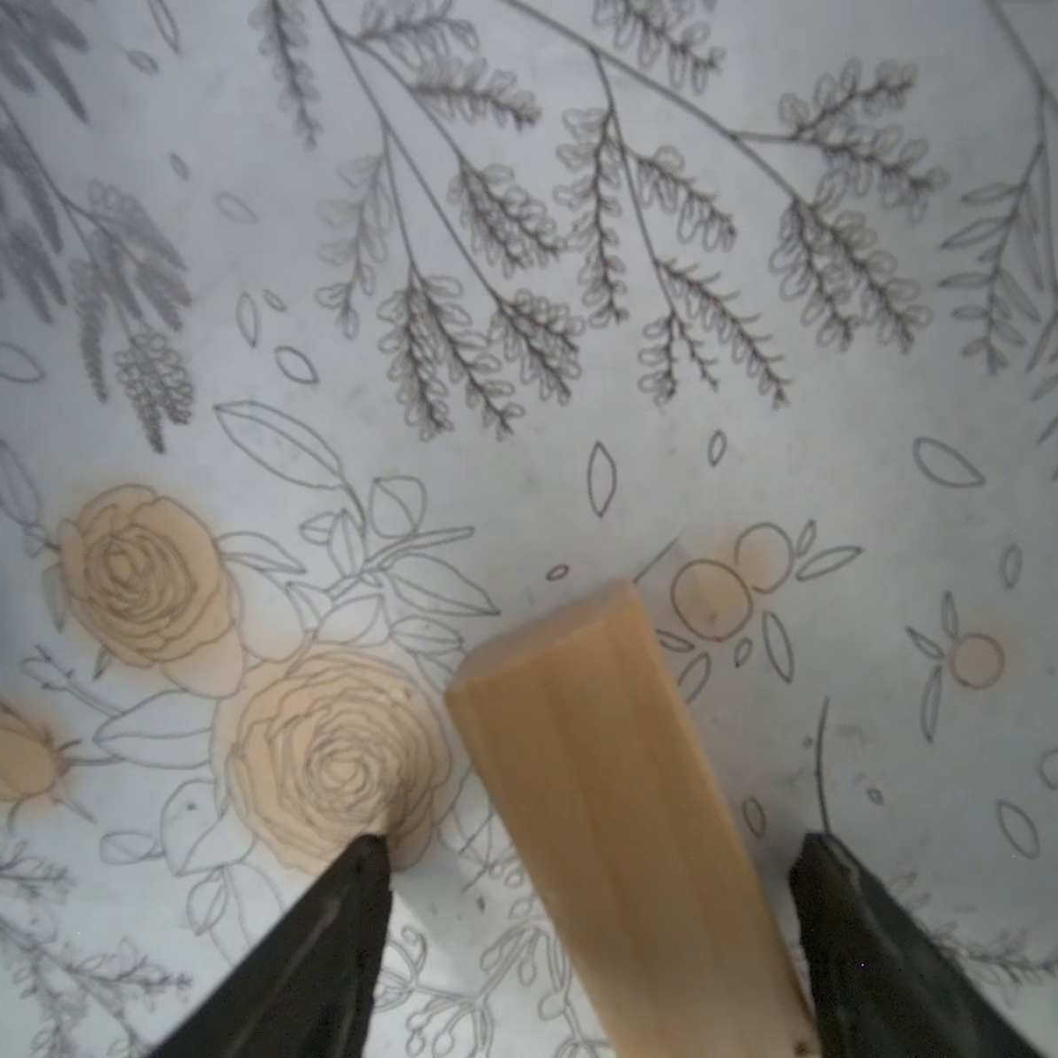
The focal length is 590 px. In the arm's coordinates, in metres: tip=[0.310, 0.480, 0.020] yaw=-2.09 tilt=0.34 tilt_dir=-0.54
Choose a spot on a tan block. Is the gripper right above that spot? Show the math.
Tan block: at (607, 778)
Where the gripper would land: (596, 867)
Gap right in the picture: about 0.001 m
Gap up in the picture: about 0.021 m
Picture right, in the arm's axes = (cos(yaw), sin(yaw)) = (cos(-2.09), sin(-2.09)) = (-0.496, -0.868)
Picture up, in the arm's axes = (-sin(yaw), cos(yaw)) = (0.868, -0.496)
Move = gap right * picture right + gap up * picture up = 0.001 * (-0.496, -0.868) + 0.021 * (0.868, -0.496) = (0.018, -0.011) m
Goal = tip + move = (0.310, 0.480) + (0.018, -0.011) = (0.328, 0.469) m
Length of the move = sqrt(0.018^2 + (-0.011)^2) = 0.021 m
Lined up (within 0.02 m)? 0.021 >= 0.02, so no
